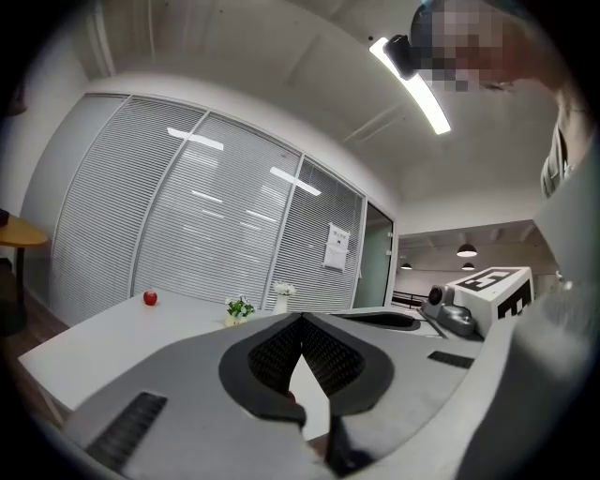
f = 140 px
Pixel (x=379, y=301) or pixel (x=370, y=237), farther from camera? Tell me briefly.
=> Pixel (x=370, y=237), I'd say.
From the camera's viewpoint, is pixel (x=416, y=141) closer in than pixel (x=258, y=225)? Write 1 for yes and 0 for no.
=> 0
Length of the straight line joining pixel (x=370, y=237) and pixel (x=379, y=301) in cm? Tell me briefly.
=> 123 cm
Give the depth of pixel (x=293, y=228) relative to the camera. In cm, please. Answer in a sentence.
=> It's 139 cm away.
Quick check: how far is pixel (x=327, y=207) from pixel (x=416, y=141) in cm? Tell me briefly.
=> About 236 cm apart.
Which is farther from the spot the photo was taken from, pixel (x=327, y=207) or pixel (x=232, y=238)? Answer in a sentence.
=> It's pixel (x=327, y=207).
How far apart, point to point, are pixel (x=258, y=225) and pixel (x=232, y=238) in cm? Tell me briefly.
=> Somewhere around 26 cm.
